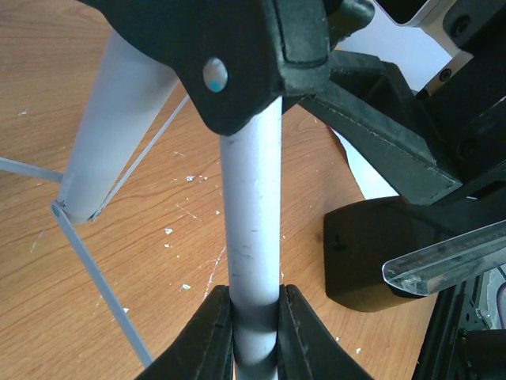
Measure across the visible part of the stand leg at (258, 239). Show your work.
Physical span ≈ 1.2 cm
Edges: (227, 239), (278, 239)
Apparent span = 278 − 227 = 51 px
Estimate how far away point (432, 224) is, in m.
0.28
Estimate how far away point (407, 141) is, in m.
0.10
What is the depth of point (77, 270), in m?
0.20
